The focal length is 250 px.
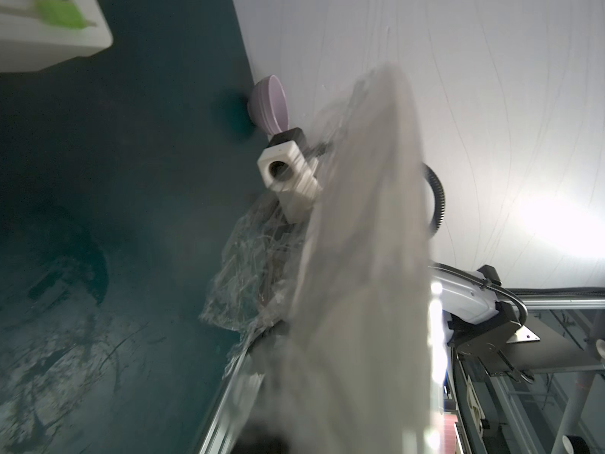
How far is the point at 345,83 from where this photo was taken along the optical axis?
579 millimetres

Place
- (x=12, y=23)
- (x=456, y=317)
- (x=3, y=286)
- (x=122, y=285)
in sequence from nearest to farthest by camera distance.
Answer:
(x=12, y=23)
(x=3, y=286)
(x=122, y=285)
(x=456, y=317)

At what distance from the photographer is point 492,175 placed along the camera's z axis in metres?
0.602

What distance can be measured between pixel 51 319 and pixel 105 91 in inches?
7.54

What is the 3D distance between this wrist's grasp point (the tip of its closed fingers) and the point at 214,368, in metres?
0.323

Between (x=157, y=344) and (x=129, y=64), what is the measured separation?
0.281 meters

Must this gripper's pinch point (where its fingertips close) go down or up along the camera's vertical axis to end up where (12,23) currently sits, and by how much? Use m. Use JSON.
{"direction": "up", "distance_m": 0.144}

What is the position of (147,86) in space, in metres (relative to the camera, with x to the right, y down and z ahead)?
(-0.177, -0.150, 0.285)

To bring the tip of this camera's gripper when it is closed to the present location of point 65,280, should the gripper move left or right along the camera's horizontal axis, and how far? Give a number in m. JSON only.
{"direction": "left", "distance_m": 0.185}

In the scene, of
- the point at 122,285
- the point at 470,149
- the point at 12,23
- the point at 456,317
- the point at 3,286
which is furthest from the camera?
the point at 470,149

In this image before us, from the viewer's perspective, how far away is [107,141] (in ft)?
0.778

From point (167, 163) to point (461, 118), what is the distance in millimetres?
603

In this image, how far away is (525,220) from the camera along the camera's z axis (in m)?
0.631

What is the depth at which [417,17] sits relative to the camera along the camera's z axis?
50.7 centimetres

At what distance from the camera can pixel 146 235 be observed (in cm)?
27.0

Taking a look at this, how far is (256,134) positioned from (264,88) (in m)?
0.094

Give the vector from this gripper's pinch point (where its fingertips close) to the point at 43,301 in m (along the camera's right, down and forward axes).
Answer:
(-0.188, 0.002, 0.088)

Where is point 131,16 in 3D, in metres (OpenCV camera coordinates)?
(-0.187, -0.215, 0.271)

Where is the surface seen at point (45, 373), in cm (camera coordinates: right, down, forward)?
(-18.4, 9.8, 18.3)

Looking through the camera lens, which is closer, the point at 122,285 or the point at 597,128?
the point at 122,285

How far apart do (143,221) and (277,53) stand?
49.1 centimetres

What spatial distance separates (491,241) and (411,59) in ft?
1.562

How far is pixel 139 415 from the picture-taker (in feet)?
0.242

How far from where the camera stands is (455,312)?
1.272 ft

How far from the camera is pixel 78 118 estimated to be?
0.215 meters

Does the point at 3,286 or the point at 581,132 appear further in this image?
the point at 581,132

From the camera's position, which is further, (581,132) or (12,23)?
(581,132)
